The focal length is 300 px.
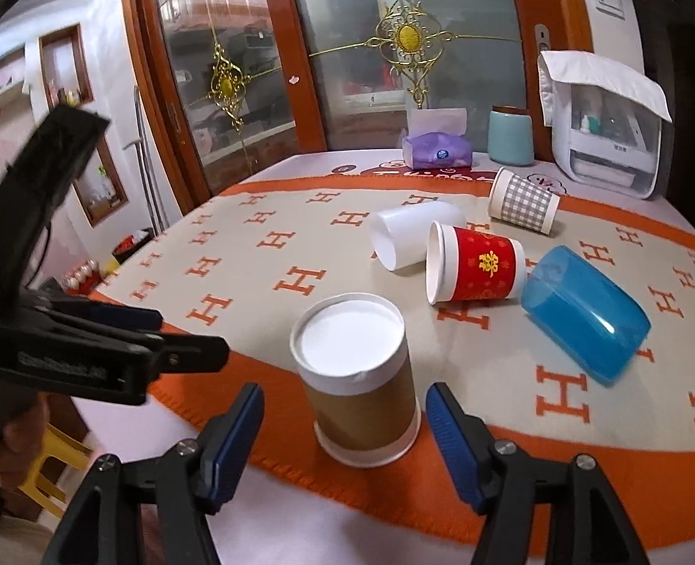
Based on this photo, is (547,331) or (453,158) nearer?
(547,331)

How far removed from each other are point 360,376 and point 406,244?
0.180 meters

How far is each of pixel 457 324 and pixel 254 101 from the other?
1.058 m

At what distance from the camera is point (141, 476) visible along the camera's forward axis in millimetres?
59

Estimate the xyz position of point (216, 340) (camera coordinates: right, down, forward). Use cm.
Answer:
(-6.6, 2.8, 14.0)

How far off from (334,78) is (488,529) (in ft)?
3.132

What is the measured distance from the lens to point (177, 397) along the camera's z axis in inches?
8.44

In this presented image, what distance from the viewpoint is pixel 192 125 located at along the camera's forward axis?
107.7 cm

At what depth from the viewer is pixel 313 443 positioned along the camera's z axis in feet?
0.562

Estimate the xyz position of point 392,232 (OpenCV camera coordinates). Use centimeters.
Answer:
(4.1, -4.6, 27.1)

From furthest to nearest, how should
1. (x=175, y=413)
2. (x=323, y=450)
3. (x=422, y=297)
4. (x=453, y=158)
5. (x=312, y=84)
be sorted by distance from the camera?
(x=312, y=84), (x=453, y=158), (x=422, y=297), (x=175, y=413), (x=323, y=450)

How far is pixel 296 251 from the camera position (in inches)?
14.76

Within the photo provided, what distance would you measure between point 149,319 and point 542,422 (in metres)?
0.284

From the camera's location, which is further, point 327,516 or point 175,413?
point 175,413

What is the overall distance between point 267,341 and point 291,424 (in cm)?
8.9

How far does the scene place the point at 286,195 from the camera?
22.40 inches

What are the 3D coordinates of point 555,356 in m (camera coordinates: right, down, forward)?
(0.162, 0.053, 0.187)

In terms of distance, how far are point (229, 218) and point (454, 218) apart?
0.413 metres

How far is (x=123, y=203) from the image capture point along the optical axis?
1303mm

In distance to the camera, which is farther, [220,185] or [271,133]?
[220,185]

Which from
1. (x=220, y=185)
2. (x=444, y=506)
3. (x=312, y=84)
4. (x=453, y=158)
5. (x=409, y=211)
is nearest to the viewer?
(x=444, y=506)

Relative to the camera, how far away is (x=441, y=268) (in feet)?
0.701

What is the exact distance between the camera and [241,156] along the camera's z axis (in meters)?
1.104
